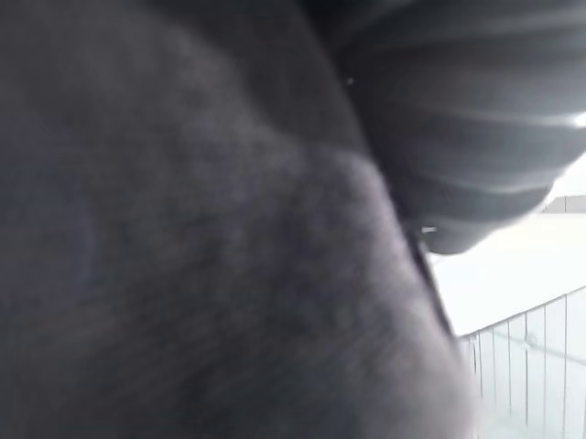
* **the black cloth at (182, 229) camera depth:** 5.9 cm.
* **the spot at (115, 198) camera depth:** 5.5 cm.
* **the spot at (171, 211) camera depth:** 5.9 cm.
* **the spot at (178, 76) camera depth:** 6.5 cm.
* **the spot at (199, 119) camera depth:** 6.6 cm.
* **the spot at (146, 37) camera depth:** 6.2 cm.
